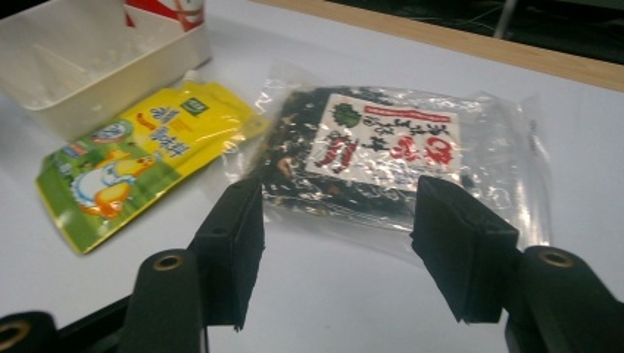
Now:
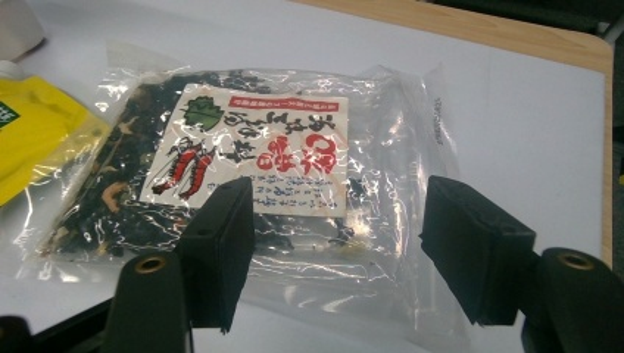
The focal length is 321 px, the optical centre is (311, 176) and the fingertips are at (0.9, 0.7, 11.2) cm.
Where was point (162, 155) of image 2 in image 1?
[319, 141]
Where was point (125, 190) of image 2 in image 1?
[294, 162]
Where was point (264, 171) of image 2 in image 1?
[396, 159]
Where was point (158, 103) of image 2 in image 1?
[309, 105]
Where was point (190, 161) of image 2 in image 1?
[340, 147]
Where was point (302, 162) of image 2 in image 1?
[425, 156]
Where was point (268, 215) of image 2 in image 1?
[399, 190]
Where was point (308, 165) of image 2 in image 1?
[430, 158]
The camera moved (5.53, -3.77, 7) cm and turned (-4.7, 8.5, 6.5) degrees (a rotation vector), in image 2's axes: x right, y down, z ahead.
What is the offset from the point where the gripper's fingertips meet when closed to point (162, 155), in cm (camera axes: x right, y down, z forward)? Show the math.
In image 1: (319, 141)
Lens distortion: small
Corrected for the turn = (319, 141) rotated by (4.7, -8.5, -6.5) degrees = (265, 116)
Disparity in x = 265 − 162 = 103 px
Pixels from centre = 265 − 311 = -46 px
Depth = (focal length × move right − pixels from centre × move ahead) / disparity = (321 × 5.53 − (-46) × 7) / 103 = (1775.13 − (-322)) / 103 = 2097.13 / 103 = 20.4 cm
Right of the camera = (x − centre x) × depth / focal length = (162 − 311) × 20.4 / 321 = -9.5 cm
Down from the camera = (y − centre y) × depth / focal length = (155 − 176) × 20.4 / 321 = -1.3 cm
Offset = (right, down, depth) − fingertips = (-9.5, -1.3, 20.4) − (0.9, 0.7, 11.2) = (-10.4, -2.0, 9.2) cm
Between the fingers? no
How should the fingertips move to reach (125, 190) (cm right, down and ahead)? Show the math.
In image 1: (294, 162)
Lens distortion: small
Corrected for the turn = (294, 162) rotated by (4.7, -8.5, -6.5) degrees = (242, 140)
Disparity in x = 242 − 125 = 117 px
Pixels from centre = 242 − 311 = -69 px
Depth = (focal length × move right − pixels from centre × move ahead) / disparity = (321 × 5.53 − (-69) × 7) / 117 = (1775.13 − (-483)) / 117 = 2258.13 / 117 = 19.3 cm
Right of the camera = (x − centre x) × depth / focal length = (125 − 311) × 19.3 / 321 = -11.2 cm
Down from the camera = (y − centre y) × depth / focal length = (190 − 176) × 19.3 / 321 = 0.8 cm
Offset = (right, down, depth) − fingertips = (-11.2, 0.8, 19.3) − (0.9, 0.7, 11.2) = (-12.1, 0.1, 8.1) cm
Between the fingers? no
